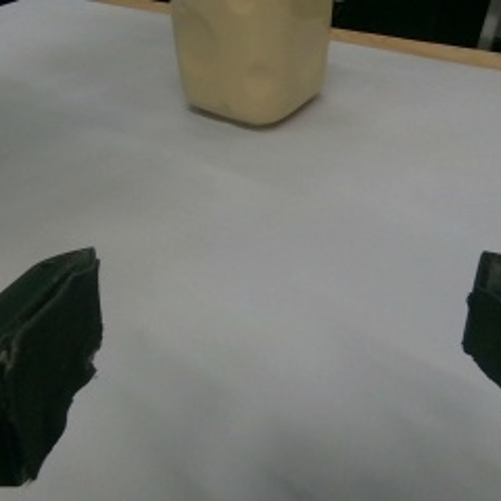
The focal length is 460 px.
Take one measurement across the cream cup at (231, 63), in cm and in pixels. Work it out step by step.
Real size ≈ 9.9 cm
Edge pixels: (178, 63), (326, 63)
Size in pixels = 326 - 178 = 148 px
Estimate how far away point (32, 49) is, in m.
0.442
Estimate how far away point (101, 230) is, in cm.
22.8
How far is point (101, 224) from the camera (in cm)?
23.2
